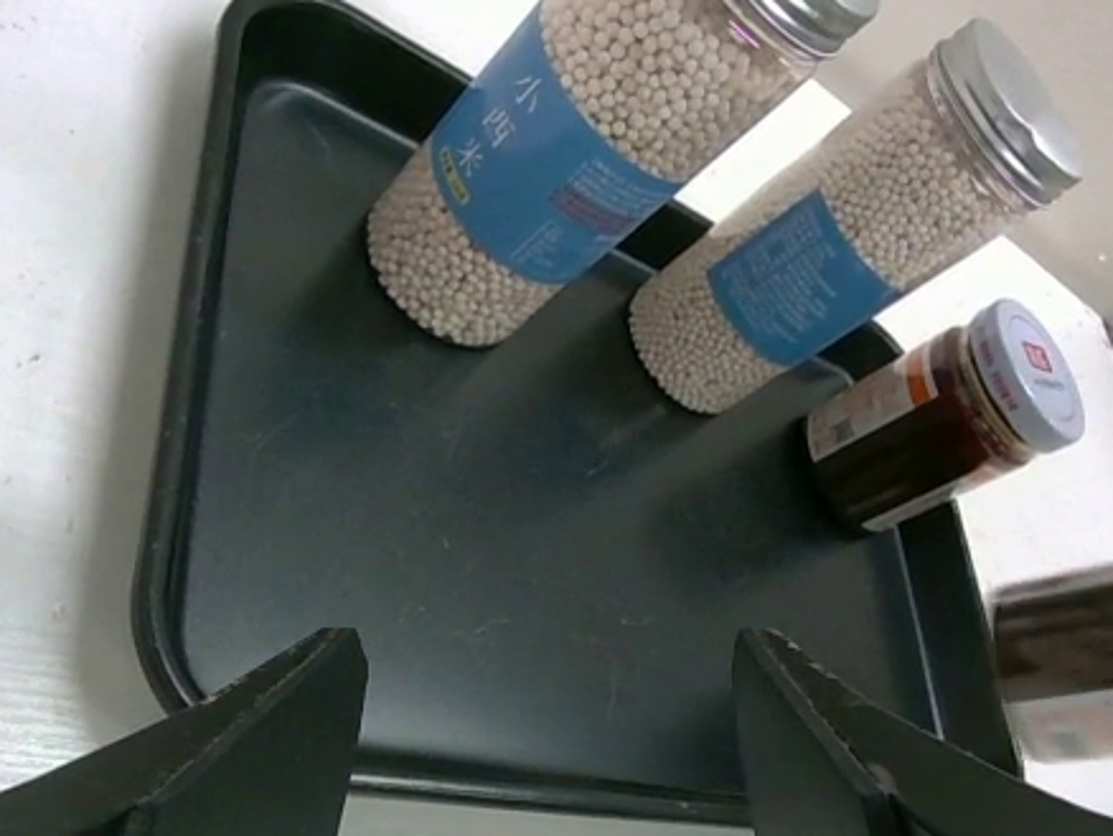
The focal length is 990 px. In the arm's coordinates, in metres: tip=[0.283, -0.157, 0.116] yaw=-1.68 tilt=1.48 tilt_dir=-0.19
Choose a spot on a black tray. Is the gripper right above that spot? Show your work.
Black tray: at (547, 545)
Where the gripper would land: (251, 809)
Offset right in the image ≈ 0.075 m
Offset up in the image ≈ 0.096 m
Image right, in the arm's axes = (cos(yaw), sin(yaw)) = (cos(-1.68), sin(-1.68)) = (-0.109, -0.994)
Image up, in the arm's axes = (-sin(yaw), cos(yaw)) = (0.994, -0.109)
Move = offset right * image right + offset up * image up = 0.075 * (-0.109, -0.994) + 0.096 * (0.994, -0.109) = (0.087, -0.085) m
New position = tip + move = (0.283, -0.157) + (0.087, -0.085) = (0.370, -0.242) m
Distance to move = sqrt(0.087^2 + (-0.085)^2) = 0.122 m
Lined up (within 0.02 m)? 0.122 >= 0.02, so no
